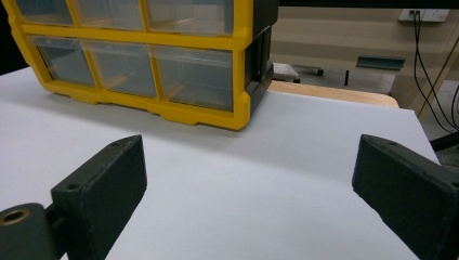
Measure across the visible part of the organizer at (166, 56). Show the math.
Actual size: about 41.1 cm
Opposite edges: (30, 65), (272, 65)
Size in pixels = 272 - 30 = 242 px
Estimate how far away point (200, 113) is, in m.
0.314
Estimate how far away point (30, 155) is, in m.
0.285
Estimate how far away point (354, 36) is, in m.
1.224
